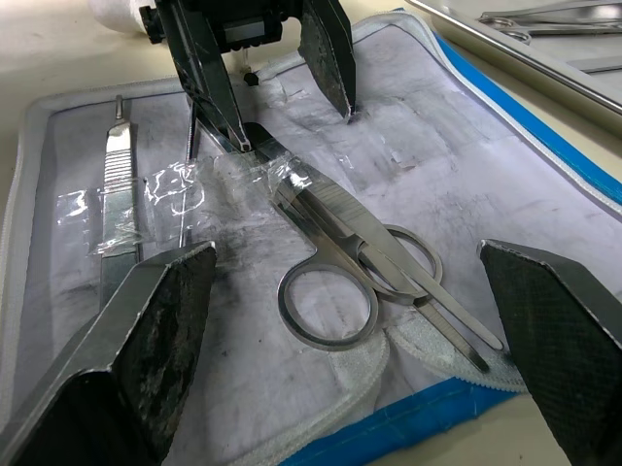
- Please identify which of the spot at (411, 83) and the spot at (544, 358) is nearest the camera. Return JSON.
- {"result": "spot at (544, 358)"}
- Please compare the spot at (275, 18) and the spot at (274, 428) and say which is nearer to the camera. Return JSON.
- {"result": "spot at (274, 428)"}
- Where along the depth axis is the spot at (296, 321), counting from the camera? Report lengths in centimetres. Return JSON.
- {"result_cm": 9.5}
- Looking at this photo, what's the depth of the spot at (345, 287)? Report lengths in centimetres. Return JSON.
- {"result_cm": 10.2}
